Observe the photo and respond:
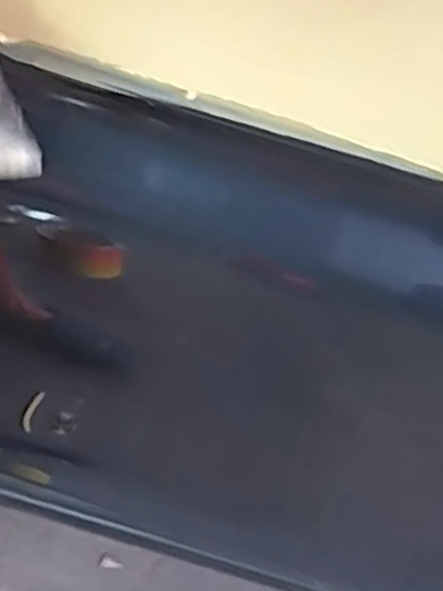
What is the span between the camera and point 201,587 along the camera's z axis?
1090 millimetres

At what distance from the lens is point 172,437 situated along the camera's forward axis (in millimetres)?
814

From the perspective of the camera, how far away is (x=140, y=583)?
42.51 inches

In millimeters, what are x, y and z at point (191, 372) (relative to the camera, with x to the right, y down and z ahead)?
(-33, 72, 806)

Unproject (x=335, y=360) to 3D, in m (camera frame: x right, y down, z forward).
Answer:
(0.101, 0.055, 0.764)

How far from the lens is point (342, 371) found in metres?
0.767

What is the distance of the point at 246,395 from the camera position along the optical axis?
2.631ft

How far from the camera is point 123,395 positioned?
0.824m

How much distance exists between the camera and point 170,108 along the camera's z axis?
15.68 inches

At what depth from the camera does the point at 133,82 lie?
1.250 feet

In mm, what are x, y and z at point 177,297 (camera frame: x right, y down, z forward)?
(-40, -1, 706)

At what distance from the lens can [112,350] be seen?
0.805m
